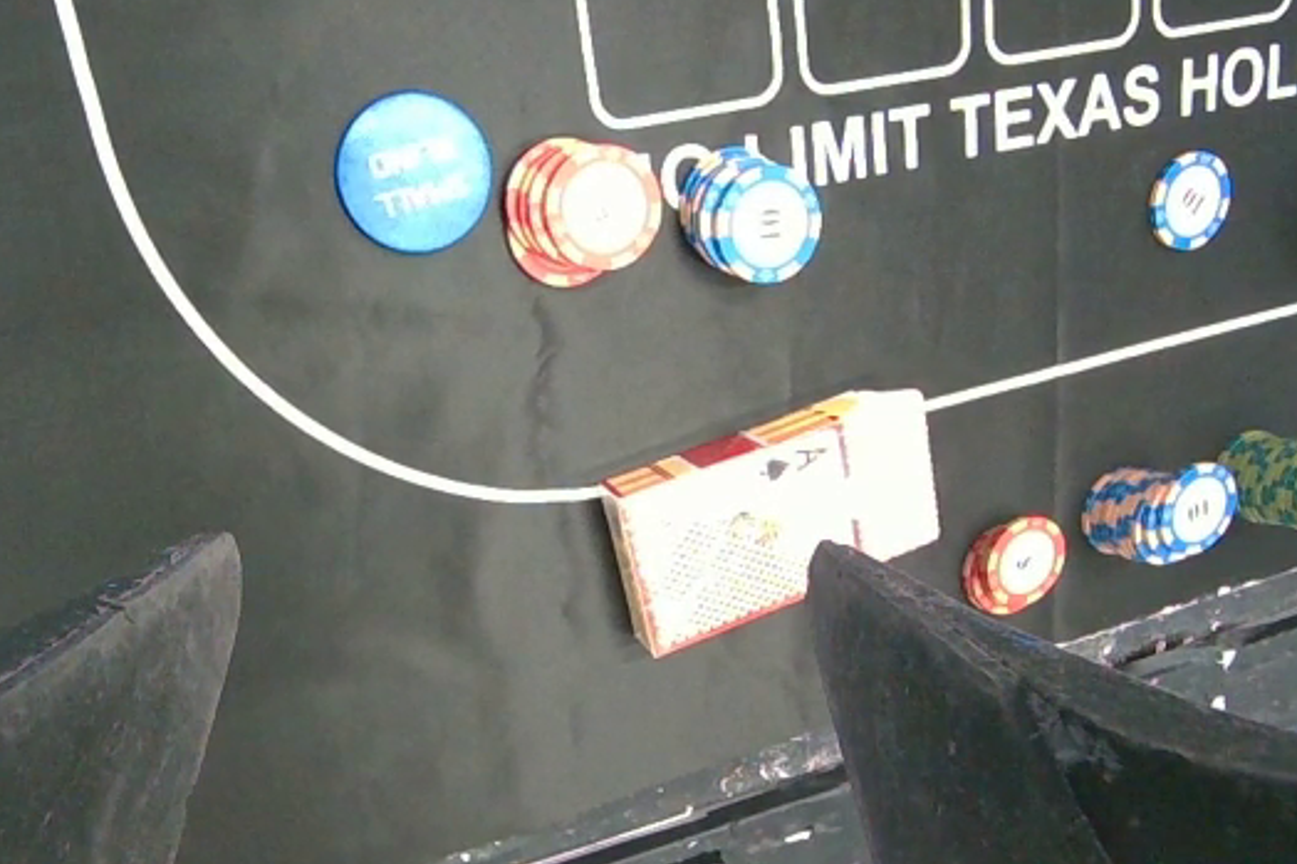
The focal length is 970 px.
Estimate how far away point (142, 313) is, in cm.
29.5
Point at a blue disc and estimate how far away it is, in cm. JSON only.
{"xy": [414, 167], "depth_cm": 30.3}
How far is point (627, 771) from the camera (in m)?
0.390
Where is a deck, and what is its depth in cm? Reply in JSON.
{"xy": [778, 516], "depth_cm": 35.4}
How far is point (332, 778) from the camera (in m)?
0.353
